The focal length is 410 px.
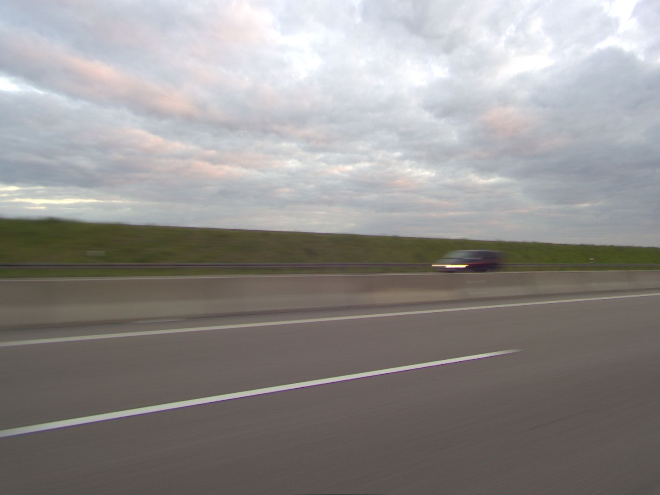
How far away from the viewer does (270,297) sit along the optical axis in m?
9.53

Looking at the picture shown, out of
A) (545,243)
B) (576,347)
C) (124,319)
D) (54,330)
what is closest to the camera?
(576,347)

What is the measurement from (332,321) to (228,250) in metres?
25.5

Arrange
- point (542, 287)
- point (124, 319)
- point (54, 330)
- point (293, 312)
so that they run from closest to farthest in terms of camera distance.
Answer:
1. point (54, 330)
2. point (124, 319)
3. point (293, 312)
4. point (542, 287)

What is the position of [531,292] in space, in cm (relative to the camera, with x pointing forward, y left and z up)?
(1379, -695, -150)

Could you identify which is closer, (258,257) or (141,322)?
(141,322)

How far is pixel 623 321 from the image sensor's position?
29.2ft

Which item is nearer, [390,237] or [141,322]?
[141,322]

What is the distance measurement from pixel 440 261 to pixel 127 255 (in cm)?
2844

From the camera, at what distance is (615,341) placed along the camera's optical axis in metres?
6.82

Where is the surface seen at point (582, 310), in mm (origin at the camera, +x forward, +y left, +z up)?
(10411, -6604, -1584)

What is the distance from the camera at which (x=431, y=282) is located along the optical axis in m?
11.9

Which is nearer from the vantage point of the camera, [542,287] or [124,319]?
[124,319]

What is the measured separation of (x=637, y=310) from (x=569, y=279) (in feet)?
15.6

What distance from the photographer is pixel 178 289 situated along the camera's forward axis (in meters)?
8.64

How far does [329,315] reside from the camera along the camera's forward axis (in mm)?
9103

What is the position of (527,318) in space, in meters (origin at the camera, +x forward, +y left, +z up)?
(9.11, -4.51, -1.55)

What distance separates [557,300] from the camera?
491 inches

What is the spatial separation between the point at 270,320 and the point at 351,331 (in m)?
1.98

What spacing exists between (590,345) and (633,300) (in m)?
8.62

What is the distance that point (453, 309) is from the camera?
34.0ft

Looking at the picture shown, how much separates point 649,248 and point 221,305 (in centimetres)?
8064

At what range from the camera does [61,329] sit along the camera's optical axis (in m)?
7.21
